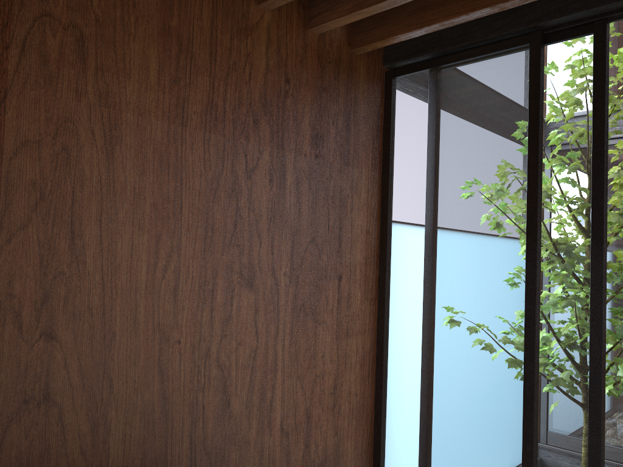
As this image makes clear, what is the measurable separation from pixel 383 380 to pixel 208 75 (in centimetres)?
159

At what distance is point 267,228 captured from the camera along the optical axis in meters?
2.11

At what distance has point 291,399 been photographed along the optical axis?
2201 mm

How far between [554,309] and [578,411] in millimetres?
388

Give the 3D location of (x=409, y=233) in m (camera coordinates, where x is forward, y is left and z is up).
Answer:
(2.55, -0.42, 0.02)

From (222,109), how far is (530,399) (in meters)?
1.61

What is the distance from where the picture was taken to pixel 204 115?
1.90 meters

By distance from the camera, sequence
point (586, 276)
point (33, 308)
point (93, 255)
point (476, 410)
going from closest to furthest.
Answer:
point (33, 308), point (93, 255), point (586, 276), point (476, 410)

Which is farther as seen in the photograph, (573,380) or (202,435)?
(573,380)

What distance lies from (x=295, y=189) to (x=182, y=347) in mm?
783

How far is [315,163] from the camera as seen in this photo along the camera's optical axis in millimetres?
2313

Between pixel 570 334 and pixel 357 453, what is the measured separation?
3.61 ft

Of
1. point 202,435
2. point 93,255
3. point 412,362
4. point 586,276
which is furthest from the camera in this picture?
point 412,362

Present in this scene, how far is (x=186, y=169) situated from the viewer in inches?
72.6

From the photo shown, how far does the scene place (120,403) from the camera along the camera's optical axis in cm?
167

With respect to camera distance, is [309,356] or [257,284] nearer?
[257,284]

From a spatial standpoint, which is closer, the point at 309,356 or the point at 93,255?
the point at 93,255

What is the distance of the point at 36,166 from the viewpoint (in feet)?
4.89

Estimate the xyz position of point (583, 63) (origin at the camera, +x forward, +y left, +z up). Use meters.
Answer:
(2.10, -1.03, 0.67)

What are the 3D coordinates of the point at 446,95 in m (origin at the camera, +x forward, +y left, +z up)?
(2.45, -0.58, 0.64)

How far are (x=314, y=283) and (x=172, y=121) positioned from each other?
898 millimetres

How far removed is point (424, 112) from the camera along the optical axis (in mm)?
2530

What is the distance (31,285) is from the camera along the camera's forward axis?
1.48 meters
